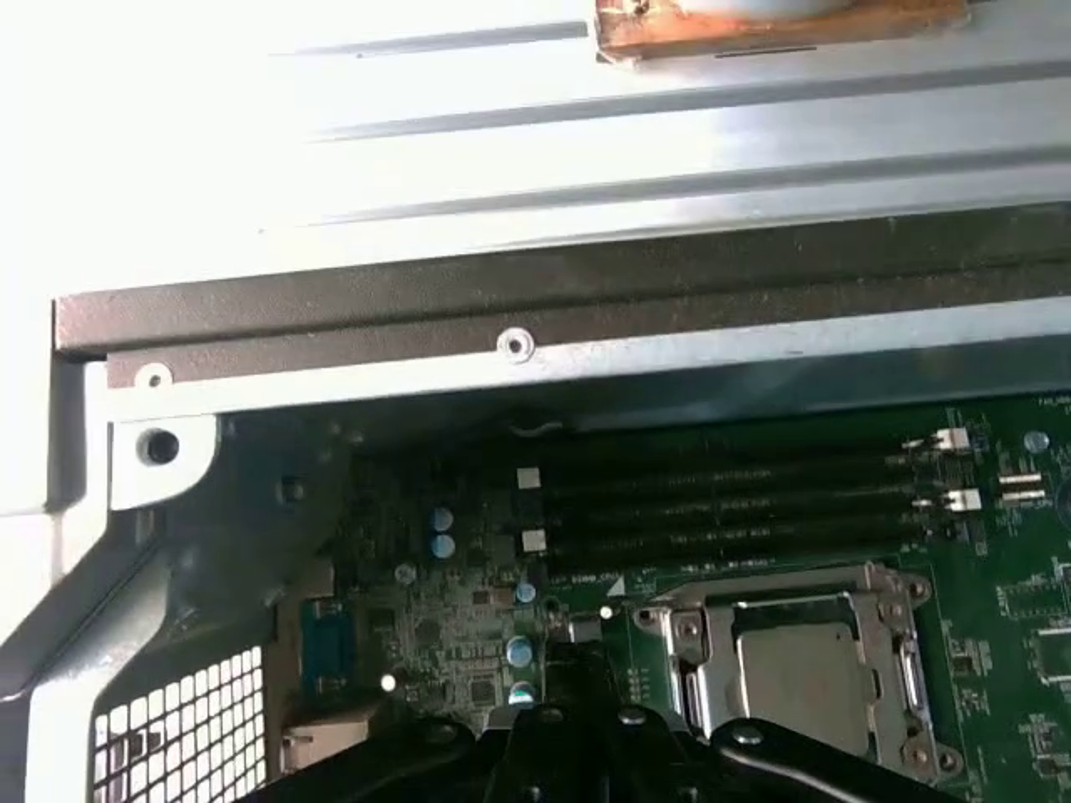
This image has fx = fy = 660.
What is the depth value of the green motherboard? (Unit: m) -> 0.223m
